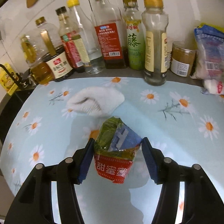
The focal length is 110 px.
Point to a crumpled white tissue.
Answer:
(96,102)

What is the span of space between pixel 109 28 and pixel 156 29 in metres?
0.122

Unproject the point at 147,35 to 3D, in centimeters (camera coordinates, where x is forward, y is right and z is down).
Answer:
(14.9, 6.2, -14.2)

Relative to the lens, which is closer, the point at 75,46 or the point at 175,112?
the point at 175,112

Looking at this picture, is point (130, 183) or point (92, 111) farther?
point (92, 111)

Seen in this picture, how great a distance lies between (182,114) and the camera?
0.168m

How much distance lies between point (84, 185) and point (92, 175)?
0.078ft

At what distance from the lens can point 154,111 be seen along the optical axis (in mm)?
187

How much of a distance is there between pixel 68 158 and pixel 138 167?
105 mm

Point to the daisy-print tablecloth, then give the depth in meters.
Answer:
(170,124), 0.164 meters

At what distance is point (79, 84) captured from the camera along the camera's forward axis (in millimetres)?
298

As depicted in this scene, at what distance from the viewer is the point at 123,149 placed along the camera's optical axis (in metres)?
0.104

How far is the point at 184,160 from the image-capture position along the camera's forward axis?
0.122 meters

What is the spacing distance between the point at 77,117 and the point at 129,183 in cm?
16.5

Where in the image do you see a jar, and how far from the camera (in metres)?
(182, 58), 0.190 metres

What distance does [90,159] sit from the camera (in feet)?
0.321

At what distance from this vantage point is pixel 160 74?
0.647ft

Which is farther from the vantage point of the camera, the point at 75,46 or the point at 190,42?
the point at 75,46

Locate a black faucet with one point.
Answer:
(2, 66)

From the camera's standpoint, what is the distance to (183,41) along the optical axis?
0.630 feet

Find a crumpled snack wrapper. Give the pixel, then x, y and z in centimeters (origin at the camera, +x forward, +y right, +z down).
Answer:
(114, 155), at (10.0, 0.2, 4.3)

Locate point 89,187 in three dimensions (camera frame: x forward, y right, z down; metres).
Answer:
(0.131, -0.036, 0.116)
